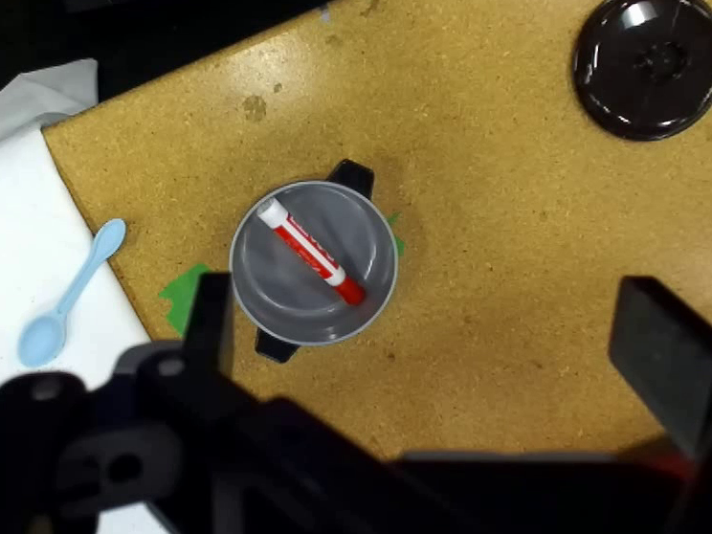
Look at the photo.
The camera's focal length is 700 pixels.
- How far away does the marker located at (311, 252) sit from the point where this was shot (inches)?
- About 20.6 in.
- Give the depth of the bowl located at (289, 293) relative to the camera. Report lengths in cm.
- About 57.5 cm.
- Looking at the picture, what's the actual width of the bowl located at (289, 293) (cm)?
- About 13.3 cm.
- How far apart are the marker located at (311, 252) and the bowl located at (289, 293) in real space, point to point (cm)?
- About 6.5 cm.
